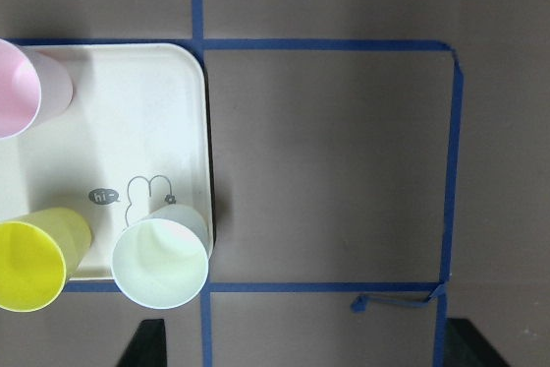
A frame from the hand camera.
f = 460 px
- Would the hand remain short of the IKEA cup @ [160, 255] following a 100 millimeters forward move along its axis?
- Yes
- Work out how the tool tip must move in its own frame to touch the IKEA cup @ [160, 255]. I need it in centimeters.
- Shift 12.5 centimeters left, 6.4 centimeters down and 27.9 centimeters forward.
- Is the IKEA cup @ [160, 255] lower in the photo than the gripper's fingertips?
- No.
